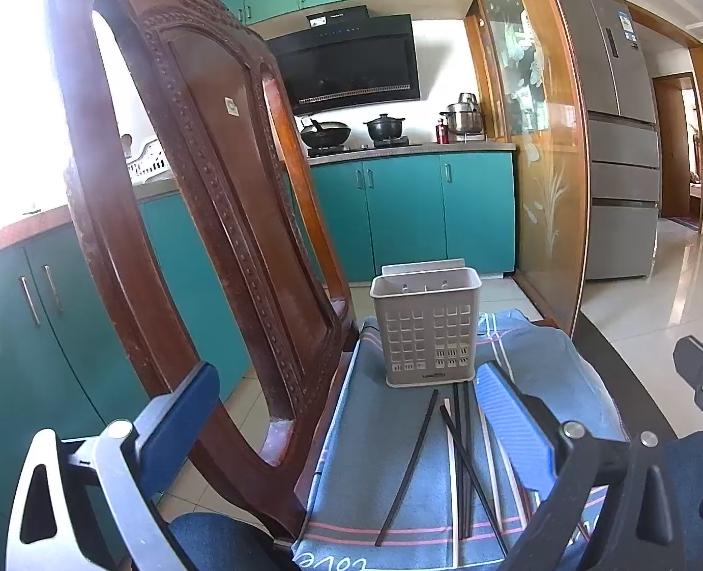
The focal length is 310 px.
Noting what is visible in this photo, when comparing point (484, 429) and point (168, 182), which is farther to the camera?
point (168, 182)

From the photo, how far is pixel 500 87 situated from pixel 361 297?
58.96 inches

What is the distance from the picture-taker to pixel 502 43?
45.68 inches

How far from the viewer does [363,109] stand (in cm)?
186.0

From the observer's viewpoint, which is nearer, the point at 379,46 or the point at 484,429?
the point at 484,429

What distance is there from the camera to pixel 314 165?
159.6 centimetres

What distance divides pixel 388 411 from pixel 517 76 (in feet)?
5.240

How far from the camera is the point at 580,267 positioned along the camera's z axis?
0.870 meters

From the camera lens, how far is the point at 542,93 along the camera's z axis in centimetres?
92.8

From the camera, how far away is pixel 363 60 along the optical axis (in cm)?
155.6

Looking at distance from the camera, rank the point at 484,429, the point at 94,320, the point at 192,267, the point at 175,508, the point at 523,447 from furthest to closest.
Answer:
1. the point at 192,267
2. the point at 175,508
3. the point at 94,320
4. the point at 484,429
5. the point at 523,447

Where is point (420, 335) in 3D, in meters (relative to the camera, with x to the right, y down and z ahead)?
(0.083, 0.060, 0.367)

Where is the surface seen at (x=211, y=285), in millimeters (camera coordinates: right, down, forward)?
(-477, 1, 996)

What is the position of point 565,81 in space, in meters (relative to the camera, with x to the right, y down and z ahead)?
(0.733, -0.687, 0.706)

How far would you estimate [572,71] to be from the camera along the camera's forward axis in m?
0.634

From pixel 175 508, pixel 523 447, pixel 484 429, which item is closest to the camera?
pixel 523 447

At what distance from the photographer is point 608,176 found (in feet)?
3.803

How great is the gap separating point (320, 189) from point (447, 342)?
1.434 metres

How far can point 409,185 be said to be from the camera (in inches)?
61.07

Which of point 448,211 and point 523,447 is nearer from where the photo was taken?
point 523,447

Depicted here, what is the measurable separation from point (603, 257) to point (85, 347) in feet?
7.008

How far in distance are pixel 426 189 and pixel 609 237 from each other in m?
1.082

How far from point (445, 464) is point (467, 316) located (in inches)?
6.71
